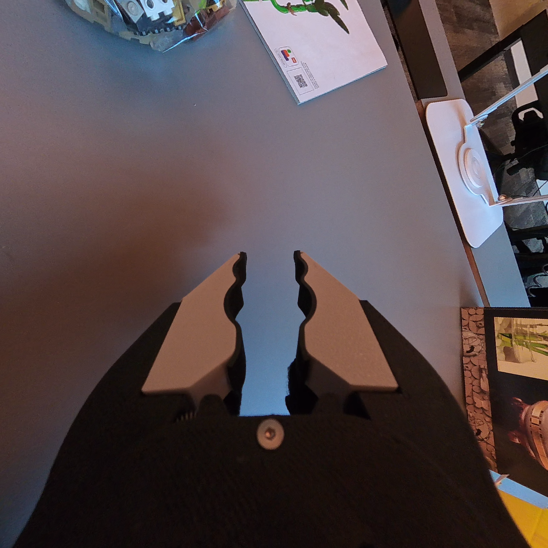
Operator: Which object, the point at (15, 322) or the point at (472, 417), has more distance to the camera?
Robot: It would be the point at (472, 417).
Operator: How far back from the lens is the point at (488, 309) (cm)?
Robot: Close to 29.2 cm.
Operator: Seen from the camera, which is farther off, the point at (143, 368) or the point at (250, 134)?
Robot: Looks like the point at (250, 134).
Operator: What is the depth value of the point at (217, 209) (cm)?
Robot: Around 16.8 cm.
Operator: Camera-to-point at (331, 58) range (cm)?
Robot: That's 24.3 cm.
